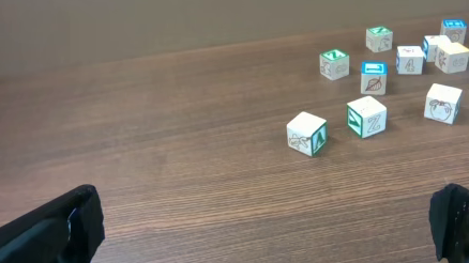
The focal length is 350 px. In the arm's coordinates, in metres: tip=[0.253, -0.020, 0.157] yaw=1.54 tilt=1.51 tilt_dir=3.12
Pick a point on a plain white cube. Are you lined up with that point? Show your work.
Plain white cube: at (444, 95)
Going straight down, the gripper lands: below the image
Gap right in the image ~ 0.172 m
Gap up in the image ~ 0.251 m
Image right, in the arm's axes = (cos(yaw), sin(yaw)) = (cos(1.54), sin(1.54)) = (0.031, 1.000)
Image up, in the arm's axes = (-sin(yaw), cos(yaw)) = (-1.000, 0.031)
Move = gap right * image right + gap up * image up = 0.172 * (0.031, 1.000) + 0.251 * (-1.000, 0.031) = (-0.246, 0.180) m
New position = tip + move = (0.253, -0.020) + (-0.246, 0.180) = (0.007, 0.160) m
Distance to move = sqrt((-0.246)**2 + 0.180**2) = 0.305 m
Lined up (within 0.02 m)? 0.305 >= 0.02, so no
